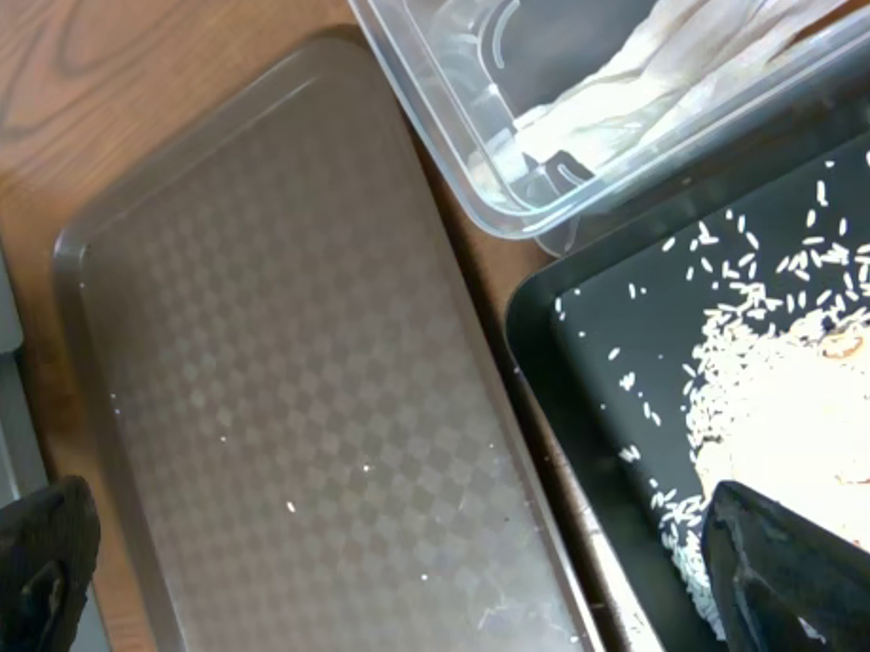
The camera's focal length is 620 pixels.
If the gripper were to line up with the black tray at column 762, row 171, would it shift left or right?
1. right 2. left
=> 1.
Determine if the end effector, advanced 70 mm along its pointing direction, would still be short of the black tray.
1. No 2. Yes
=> 2.
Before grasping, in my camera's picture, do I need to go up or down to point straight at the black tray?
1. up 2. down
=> 1.
